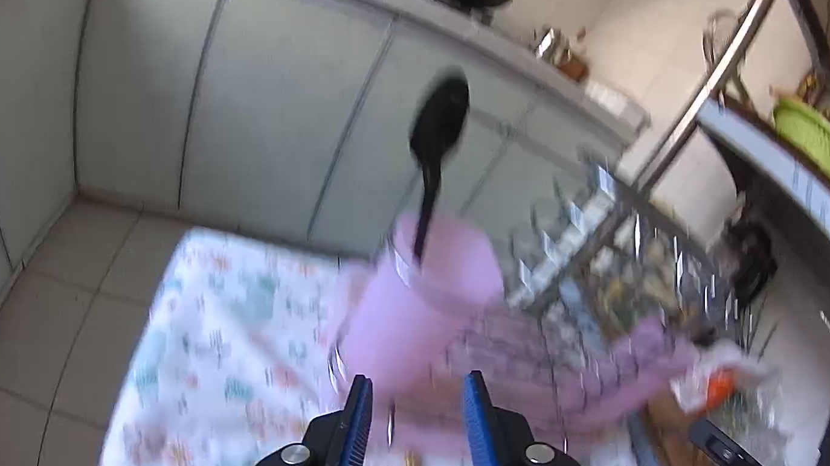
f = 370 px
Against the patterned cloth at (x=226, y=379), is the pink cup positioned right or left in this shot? Right
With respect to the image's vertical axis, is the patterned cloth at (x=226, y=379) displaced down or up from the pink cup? Down
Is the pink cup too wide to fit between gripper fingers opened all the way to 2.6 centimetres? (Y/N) Y
